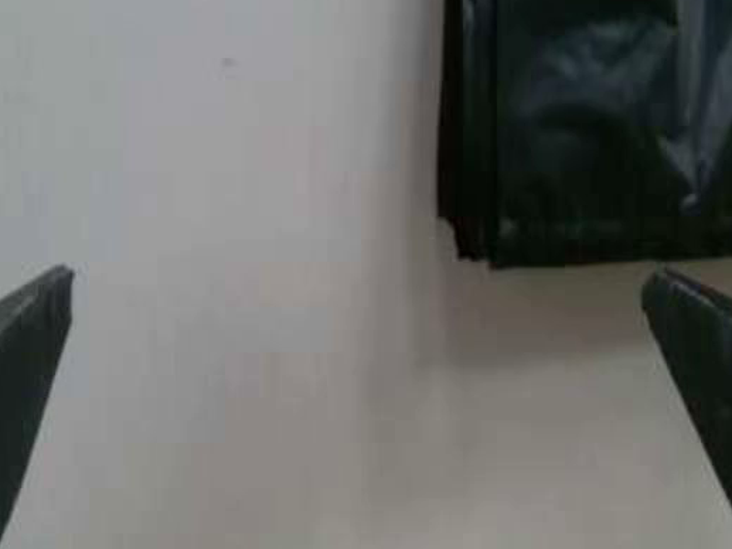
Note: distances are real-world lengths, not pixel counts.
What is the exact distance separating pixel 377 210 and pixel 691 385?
0.390 meters

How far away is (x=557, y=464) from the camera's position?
1.802 feet

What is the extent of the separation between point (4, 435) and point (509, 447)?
0.485 metres

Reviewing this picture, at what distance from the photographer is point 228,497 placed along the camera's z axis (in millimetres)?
535

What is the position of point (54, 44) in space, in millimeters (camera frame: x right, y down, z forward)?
(-219, -122, 467)

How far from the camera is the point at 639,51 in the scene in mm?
421

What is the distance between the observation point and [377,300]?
1.686 ft

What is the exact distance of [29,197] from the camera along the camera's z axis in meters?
0.484

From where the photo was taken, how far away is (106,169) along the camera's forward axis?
0.484 metres

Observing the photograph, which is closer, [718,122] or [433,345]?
[718,122]

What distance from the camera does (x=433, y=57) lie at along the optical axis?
19.03 inches

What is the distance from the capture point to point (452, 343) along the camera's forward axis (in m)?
0.525

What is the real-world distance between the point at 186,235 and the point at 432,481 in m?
0.235

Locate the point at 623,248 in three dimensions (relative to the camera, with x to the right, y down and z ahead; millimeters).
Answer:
(151, -12, 426)

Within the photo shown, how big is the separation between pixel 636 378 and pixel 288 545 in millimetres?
282

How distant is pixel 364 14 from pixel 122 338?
0.250m

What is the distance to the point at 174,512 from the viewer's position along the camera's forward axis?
1.756ft

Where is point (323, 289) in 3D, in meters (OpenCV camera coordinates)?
(-0.032, 0.008, 0.510)

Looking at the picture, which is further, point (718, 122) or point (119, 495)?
point (119, 495)

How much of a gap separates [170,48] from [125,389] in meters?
0.195
